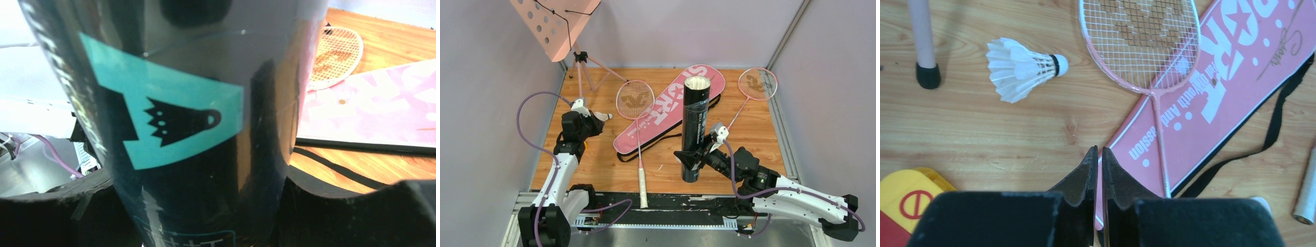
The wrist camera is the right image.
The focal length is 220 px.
Test item: indicate whether the yellow-and-red block near (903, 203) is located left or right of the gripper.
Left
i need the depth for the yellow-and-red block near (903, 203)
Approximately 0.182 metres
